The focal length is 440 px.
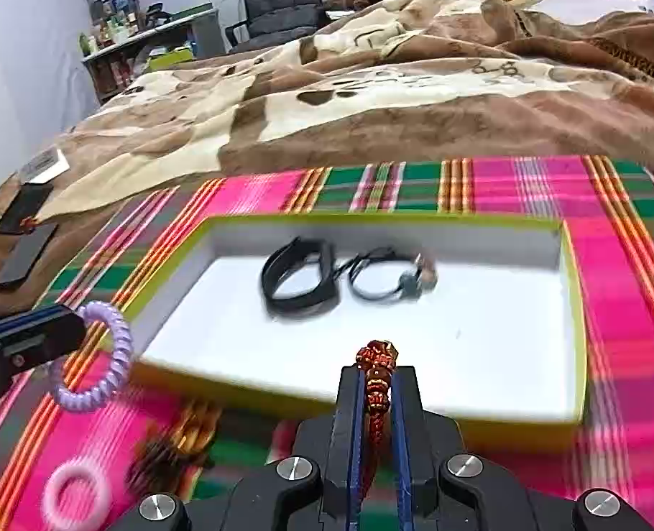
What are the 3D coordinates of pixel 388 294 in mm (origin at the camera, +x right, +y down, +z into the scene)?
(39, 18, 280)

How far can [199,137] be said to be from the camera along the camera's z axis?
0.808 meters

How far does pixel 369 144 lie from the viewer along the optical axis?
0.639 metres

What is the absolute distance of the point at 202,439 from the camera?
0.752ft

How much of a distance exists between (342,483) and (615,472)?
163mm

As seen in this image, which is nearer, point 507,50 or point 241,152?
point 241,152

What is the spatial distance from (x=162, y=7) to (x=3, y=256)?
7.663 ft

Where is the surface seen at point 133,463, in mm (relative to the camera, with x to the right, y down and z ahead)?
(-114, 112, 220)

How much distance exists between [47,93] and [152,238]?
6.762 ft

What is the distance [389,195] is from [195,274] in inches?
7.15

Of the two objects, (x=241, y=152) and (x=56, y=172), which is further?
(x=56, y=172)

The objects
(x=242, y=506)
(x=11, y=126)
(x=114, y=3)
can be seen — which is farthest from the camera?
(x=114, y=3)

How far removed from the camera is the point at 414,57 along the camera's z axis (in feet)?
3.255

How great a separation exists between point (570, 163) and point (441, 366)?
0.893 ft

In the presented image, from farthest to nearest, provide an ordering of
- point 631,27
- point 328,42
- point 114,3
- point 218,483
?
point 114,3 > point 328,42 > point 631,27 > point 218,483

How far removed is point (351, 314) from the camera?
0.921 ft

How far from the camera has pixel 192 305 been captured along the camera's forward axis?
12.84 inches

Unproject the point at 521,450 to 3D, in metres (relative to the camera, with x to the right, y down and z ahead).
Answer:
(0.089, 0.087, 0.180)

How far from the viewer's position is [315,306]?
0.293 meters

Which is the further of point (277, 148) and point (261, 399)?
point (277, 148)

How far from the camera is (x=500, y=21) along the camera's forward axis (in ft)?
3.548

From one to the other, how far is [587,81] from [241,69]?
3.196 ft

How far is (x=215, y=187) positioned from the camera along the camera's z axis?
488 millimetres
